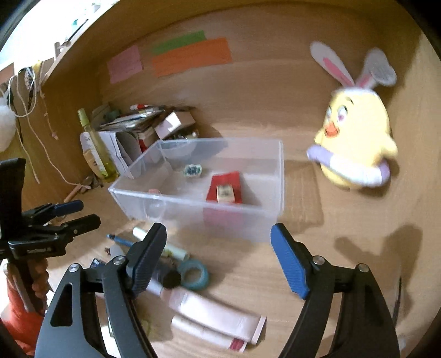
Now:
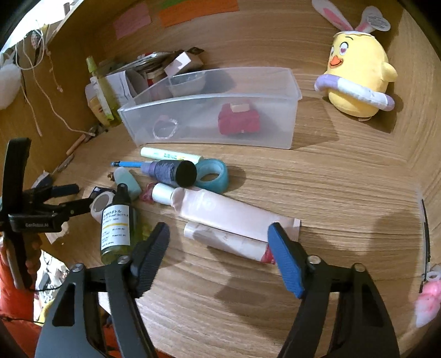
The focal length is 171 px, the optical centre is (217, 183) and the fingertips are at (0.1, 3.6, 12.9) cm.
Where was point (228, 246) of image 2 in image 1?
[205, 338]
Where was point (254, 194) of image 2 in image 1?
[230, 293]
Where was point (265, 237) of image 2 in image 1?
[233, 331]
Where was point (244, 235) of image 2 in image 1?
[217, 330]
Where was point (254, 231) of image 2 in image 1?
[226, 326]
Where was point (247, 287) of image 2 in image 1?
out of view
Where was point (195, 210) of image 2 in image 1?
[180, 305]
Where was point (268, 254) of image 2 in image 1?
[234, 344]
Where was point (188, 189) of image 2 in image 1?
[174, 289]
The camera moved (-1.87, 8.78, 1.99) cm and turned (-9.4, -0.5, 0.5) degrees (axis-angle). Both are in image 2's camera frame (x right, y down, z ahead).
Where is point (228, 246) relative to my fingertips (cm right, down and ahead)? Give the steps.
Same point in image 1: (205, 338)
Lens distortion: too large to triangulate
Depth: about 12.4 cm
Right of the camera: about 0.9 cm
Down from the camera: about 4.8 cm
From the fingertips = (right, down, depth) - fingertips = (0.9, 4.8, 12.4) - (0.1, 3.6, 12.9) = (0.8, 1.2, -0.5) cm
Would the fingertips close on that exact spot? yes
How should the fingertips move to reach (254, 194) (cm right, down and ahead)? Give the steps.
Same point in image 1: (230, 293)
Lens distortion: too large to triangulate
Depth: about 16.7 cm
Right of the camera: about 3.8 cm
Down from the camera: about 1.1 cm
From the fingertips = (right, down, depth) - fingertips = (3.8, 1.1, 16.7) - (0.1, 3.6, 12.9) = (3.7, -2.5, 3.8) cm
Would the fingertips close on that exact spot? no
